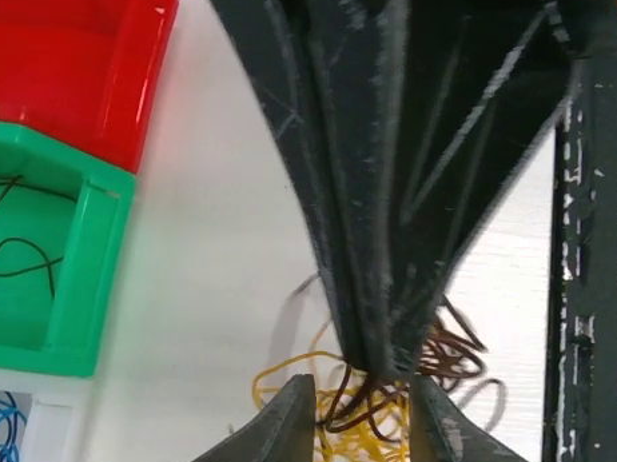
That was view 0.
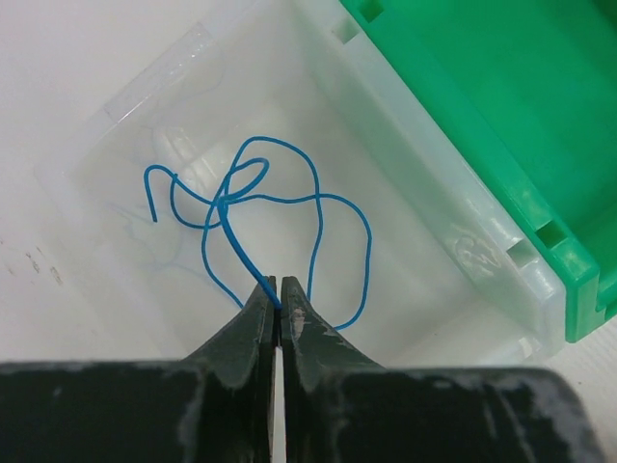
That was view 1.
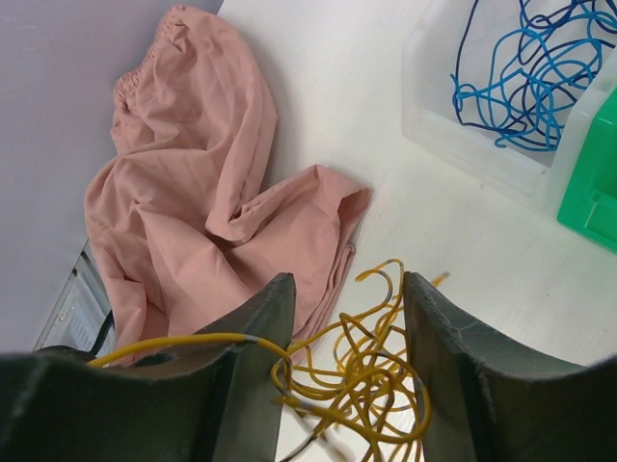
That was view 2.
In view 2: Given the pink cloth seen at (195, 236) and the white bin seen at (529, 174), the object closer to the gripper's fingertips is the white bin.
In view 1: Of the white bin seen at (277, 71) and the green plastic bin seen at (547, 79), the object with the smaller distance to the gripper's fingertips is the white bin.
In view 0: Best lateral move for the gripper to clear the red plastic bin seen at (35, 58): right.
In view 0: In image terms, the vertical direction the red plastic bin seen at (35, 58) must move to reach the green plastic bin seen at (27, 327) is down.
